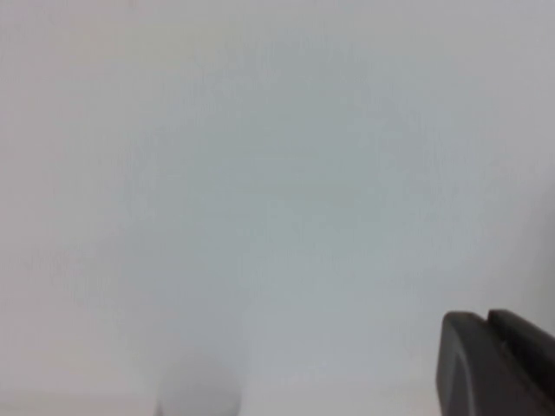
(1) Checking: how far is the spot at pixel x=143, y=318 from my camera right now?
Solution: Approximately 20.6 inches
(2) Estimate the true distance between the spot at pixel x=525, y=389 and the spot at pixel x=132, y=127.
Solution: Approximately 17.4 inches
(3) Camera distance of the spot at pixel x=132, y=127?
Solution: Approximately 18.7 inches
